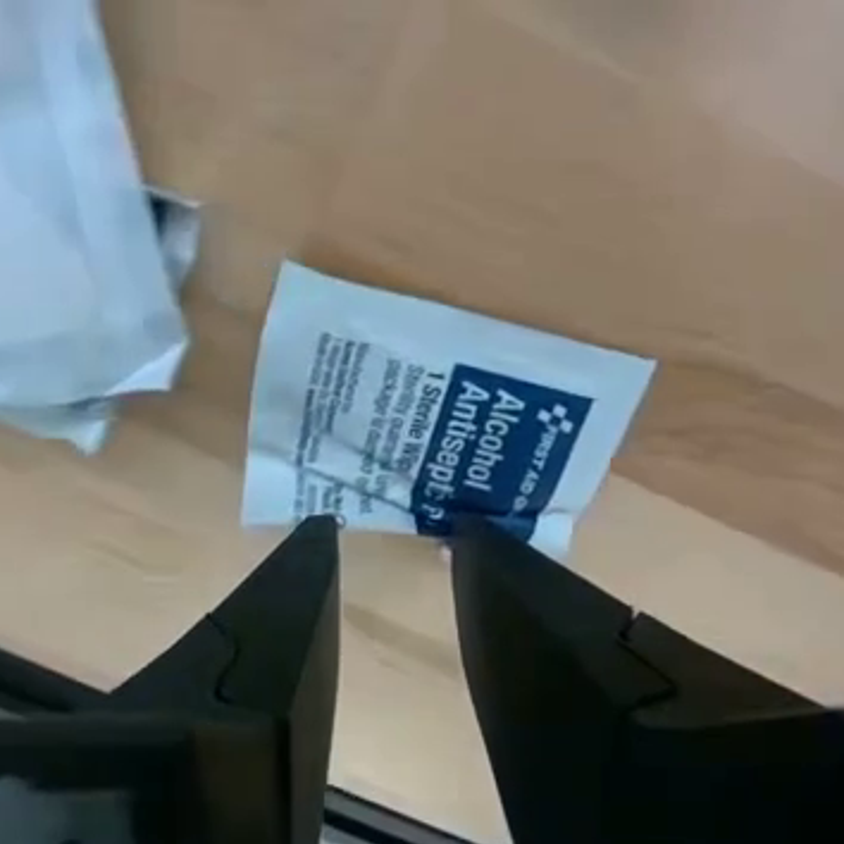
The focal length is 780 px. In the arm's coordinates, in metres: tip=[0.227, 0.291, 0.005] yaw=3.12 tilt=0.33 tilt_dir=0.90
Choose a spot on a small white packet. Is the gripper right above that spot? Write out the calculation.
Small white packet: pixel (435, 416)
Spot straight below the gripper: (423, 512)
Gap right in the picture ≈ 0.001 m
Gap up in the picture ≈ 0.017 m
Picture right, in the arm's axes = (cos(yaw), sin(yaw)) = (cos(3.12), sin(3.12)) = (-1.000, 0.022)
Picture up, in the arm's axes = (-sin(yaw), cos(yaw)) = (-0.022, -1.000)
Move = gap right × picture right + gap up × picture up = 0.001 × (-1.000, 0.022) + 0.017 × (-0.022, -1.000) = (-0.001, -0.017) m
New position = tip + move = (0.227, 0.291) + (-0.001, -0.017) = (0.226, 0.274) m
Distance to move = √((-0.001)² + (-0.017)²) = 0.017 m
Lined up (within 0.02 m)? 0.017 < 0.02, so yes
